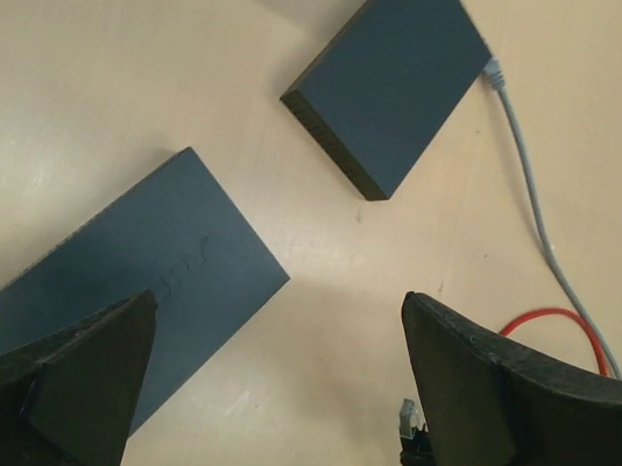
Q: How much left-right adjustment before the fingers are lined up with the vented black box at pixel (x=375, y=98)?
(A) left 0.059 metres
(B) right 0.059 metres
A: (B)
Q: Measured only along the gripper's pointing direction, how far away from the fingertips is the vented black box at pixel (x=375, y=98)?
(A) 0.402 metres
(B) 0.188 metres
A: (B)
